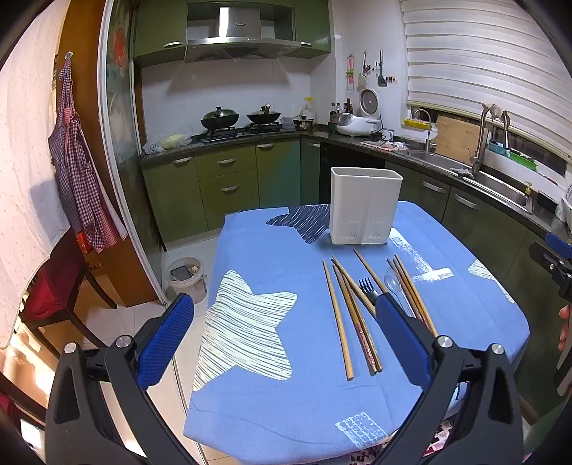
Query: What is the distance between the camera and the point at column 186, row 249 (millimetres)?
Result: The point at column 186, row 249 sits about 1721 mm away.
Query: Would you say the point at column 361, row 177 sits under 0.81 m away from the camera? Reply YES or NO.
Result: YES.
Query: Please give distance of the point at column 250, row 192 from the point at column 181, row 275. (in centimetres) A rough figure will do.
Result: Close to 89 cm.
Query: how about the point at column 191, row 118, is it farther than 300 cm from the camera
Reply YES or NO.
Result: NO.
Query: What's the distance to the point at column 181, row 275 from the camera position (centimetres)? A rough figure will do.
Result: I'd say 123 cm.
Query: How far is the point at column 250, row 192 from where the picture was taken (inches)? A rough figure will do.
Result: Around 70 in.
